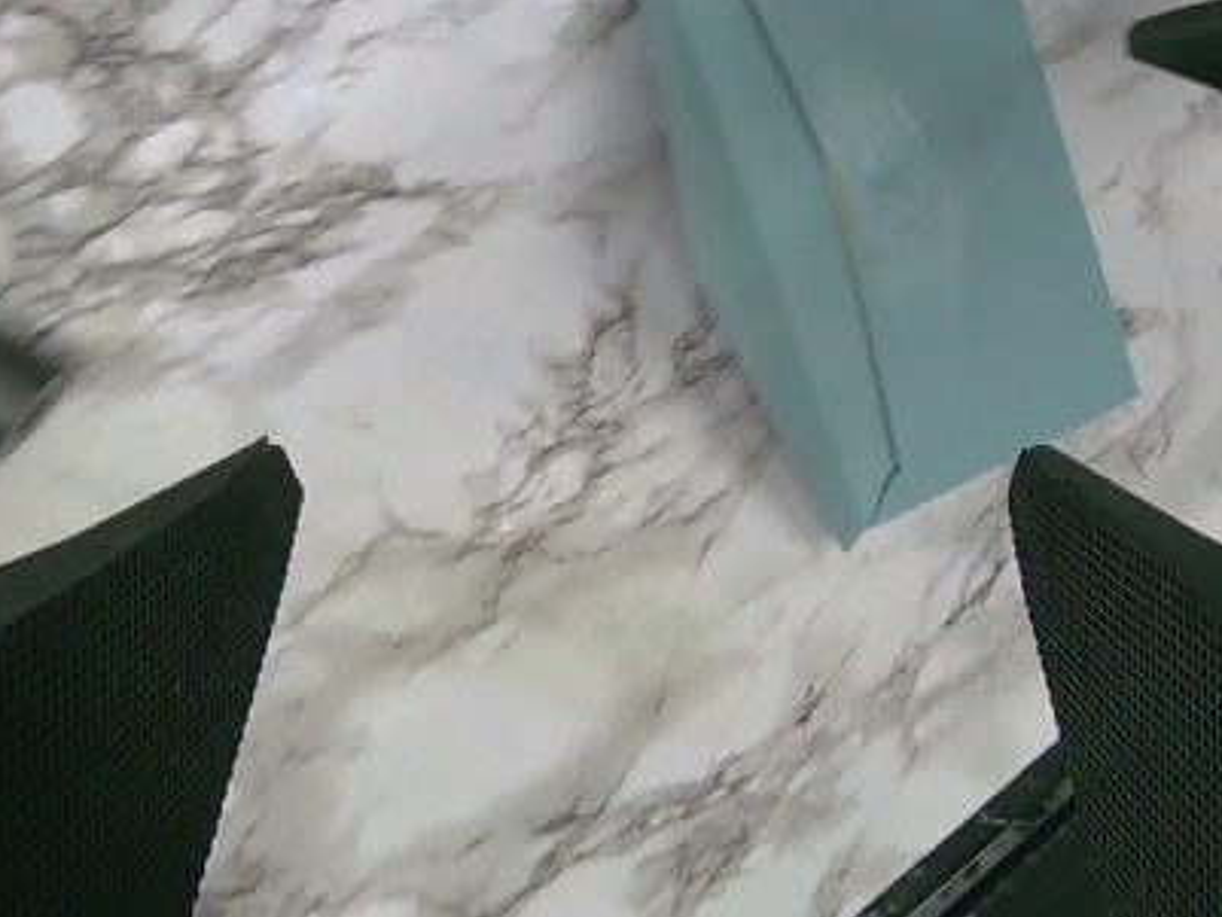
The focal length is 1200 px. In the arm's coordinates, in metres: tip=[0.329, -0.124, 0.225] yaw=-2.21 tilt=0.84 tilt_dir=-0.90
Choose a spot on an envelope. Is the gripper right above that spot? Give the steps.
Envelope: at (894, 254)
Spot straight below the gripper: (481, 337)
Gap right in the image ≈ 0.132 m
Gap up in the image ≈ 0.023 m
Image right, in the arm's axes = (cos(yaw), sin(yaw)) = (cos(-2.21), sin(-2.21)) = (-0.597, -0.803)
Image up, in the arm's axes = (-sin(yaw), cos(yaw)) = (0.803, -0.597)
Move = gap right * image right + gap up * image up = 0.132 * (-0.597, -0.803) + 0.023 * (0.803, -0.597) = (-0.060, -0.120) m
Target = tip + move = (0.329, -0.124) + (-0.060, -0.120) = (0.269, -0.244) m
Length of the move = sqrt((-0.060)^2 + (-0.120)^2) = 0.134 m
Lined up (within 0.02 m)? 0.134 >= 0.02, so no
